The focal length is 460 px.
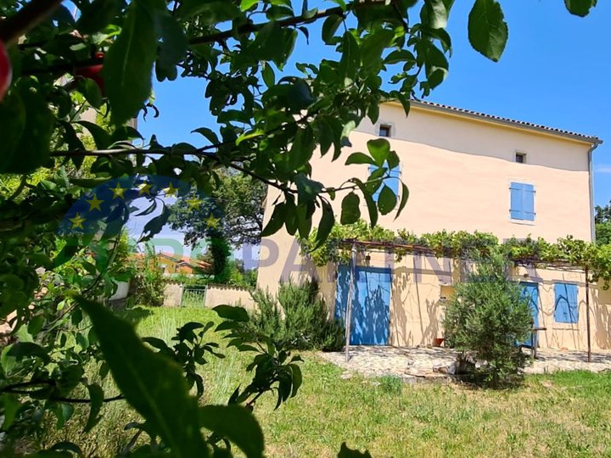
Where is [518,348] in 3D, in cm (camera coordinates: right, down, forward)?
(303, 170, 661)

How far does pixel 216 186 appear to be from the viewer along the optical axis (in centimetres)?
113

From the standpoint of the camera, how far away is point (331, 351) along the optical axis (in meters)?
8.52

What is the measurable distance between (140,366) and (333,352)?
850 cm

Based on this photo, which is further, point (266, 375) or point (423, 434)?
point (423, 434)

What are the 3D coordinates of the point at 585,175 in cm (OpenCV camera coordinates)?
(663, -126, 1104)

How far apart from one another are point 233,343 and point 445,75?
75 centimetres

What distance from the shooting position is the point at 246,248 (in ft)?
24.1

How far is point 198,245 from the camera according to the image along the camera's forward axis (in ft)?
7.09

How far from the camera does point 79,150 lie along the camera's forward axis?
29.9 inches

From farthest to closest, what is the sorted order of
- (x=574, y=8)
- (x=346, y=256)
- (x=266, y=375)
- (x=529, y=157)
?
(x=529, y=157)
(x=346, y=256)
(x=266, y=375)
(x=574, y=8)

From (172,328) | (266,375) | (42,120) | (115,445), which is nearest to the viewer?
(42,120)

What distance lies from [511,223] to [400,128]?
329 centimetres

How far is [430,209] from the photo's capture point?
397 inches

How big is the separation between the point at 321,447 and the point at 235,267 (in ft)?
44.7

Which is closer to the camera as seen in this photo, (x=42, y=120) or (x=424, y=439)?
(x=42, y=120)

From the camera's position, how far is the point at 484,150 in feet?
34.5

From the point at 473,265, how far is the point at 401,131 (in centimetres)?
321

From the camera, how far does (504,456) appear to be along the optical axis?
3836 mm

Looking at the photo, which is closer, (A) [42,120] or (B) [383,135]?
(A) [42,120]

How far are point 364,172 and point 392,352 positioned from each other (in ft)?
11.3

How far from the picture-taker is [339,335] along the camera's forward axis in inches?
343

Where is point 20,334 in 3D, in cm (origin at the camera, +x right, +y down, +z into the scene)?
(-90, 33, 145)
